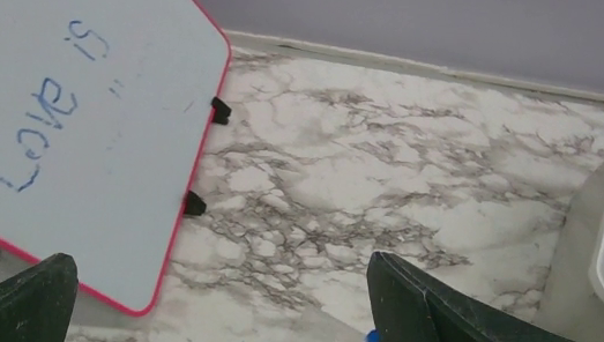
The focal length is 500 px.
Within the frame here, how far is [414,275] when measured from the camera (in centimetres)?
12.2

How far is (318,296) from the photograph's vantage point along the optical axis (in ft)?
1.84

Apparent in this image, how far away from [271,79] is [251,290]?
0.34 m

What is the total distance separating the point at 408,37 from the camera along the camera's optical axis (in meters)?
0.82

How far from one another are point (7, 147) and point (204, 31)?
343mm

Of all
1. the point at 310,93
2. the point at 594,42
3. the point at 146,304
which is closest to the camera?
the point at 146,304

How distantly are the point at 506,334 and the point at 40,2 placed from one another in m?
0.50

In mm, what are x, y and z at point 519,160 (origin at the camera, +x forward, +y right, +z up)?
(760, 312, 14)

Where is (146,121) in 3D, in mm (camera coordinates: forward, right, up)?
(544, -174, 54)

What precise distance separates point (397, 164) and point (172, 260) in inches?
13.16

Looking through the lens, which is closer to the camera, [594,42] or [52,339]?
[52,339]

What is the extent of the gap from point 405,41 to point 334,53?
11.4cm

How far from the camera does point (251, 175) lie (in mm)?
641

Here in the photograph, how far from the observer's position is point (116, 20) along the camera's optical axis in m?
0.54

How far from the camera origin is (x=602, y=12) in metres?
0.78

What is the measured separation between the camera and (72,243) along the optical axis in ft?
1.41

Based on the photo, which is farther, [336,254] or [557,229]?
[557,229]

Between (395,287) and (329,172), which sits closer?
(395,287)

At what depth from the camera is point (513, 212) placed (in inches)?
27.50

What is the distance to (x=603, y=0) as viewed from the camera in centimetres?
76.1

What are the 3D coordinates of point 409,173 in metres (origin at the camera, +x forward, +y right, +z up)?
(0.699, 0.144, -0.005)

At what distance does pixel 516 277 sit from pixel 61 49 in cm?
57.9

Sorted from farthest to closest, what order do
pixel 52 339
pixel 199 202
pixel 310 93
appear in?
pixel 310 93 → pixel 199 202 → pixel 52 339
